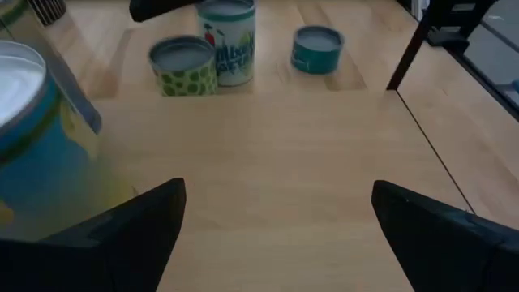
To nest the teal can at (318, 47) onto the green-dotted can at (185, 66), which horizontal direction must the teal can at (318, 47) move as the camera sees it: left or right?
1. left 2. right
1.
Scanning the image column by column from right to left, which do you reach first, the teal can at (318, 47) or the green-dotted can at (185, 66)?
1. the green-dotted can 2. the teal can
2.
